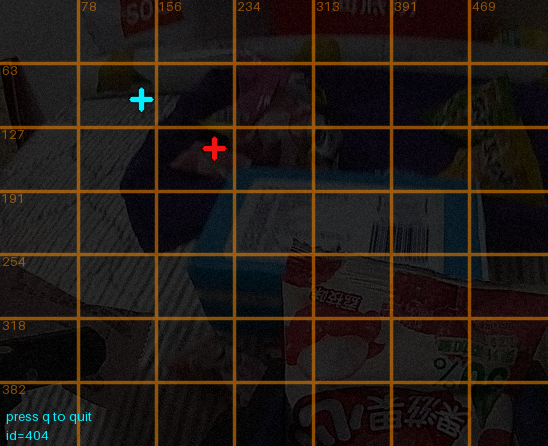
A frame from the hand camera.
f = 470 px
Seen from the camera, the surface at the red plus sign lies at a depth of 37 centimetres.
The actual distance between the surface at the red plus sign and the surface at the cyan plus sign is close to 23 centimetres.
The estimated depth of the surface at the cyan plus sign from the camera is 55 centimetres.
